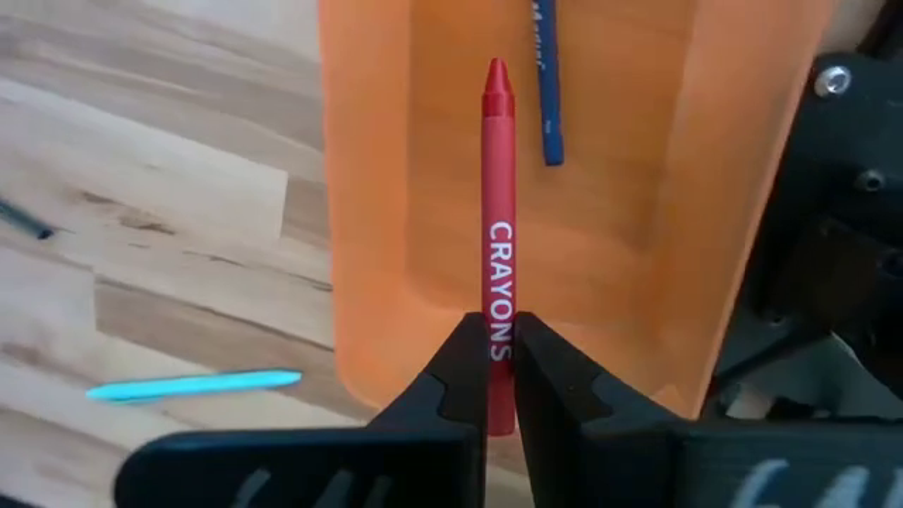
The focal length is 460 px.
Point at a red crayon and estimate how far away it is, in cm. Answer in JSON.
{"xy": [497, 93], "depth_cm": 9.3}
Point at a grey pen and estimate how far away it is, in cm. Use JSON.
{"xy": [14, 213], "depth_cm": 24.2}
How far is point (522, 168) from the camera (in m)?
0.195
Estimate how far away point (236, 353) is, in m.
0.255
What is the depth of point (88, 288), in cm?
25.4
